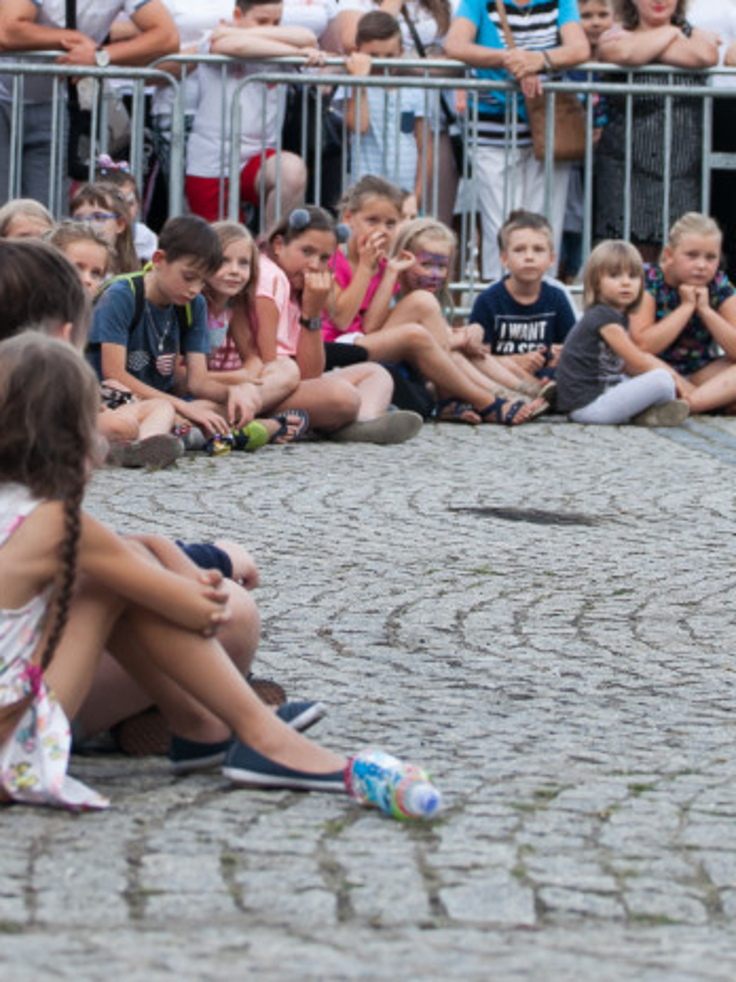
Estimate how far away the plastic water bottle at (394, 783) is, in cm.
453.9
